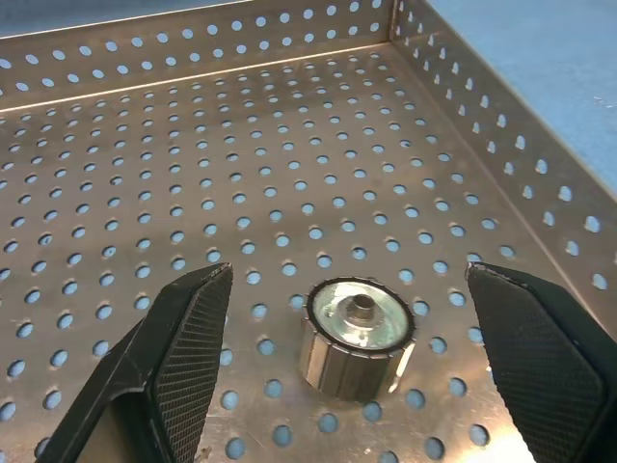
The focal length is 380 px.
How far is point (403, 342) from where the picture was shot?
12.8 centimetres

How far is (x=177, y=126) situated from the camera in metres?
0.24

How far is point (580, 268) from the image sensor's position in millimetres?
163

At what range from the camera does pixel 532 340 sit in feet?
0.24

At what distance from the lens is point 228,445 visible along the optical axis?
136 millimetres

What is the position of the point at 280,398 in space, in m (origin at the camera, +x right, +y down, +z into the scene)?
(-0.010, 0.064, 0.145)

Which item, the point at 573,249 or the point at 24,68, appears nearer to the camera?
the point at 573,249

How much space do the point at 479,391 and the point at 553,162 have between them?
0.10m

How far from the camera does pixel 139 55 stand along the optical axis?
0.800 ft

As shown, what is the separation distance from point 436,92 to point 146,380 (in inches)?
9.44

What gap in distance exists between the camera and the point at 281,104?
0.817ft

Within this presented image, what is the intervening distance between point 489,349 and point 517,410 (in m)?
0.01

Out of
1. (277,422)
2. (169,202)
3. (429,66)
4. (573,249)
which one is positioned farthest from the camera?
(429,66)

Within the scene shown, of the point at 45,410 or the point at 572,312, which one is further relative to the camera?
the point at 45,410

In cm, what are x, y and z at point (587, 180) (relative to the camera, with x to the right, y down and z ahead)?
(11.4, -2.1, 15.3)

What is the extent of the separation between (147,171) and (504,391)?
204 millimetres

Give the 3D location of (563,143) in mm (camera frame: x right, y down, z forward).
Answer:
(110, -38, 161)

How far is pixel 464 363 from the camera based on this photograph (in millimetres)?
152

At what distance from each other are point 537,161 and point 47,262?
0.778 ft

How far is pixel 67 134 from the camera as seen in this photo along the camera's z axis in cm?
23.9

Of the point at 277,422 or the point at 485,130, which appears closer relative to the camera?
the point at 277,422

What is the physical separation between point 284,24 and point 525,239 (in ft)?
0.65

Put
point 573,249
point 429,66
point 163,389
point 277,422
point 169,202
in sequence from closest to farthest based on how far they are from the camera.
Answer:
1. point 163,389
2. point 277,422
3. point 573,249
4. point 169,202
5. point 429,66
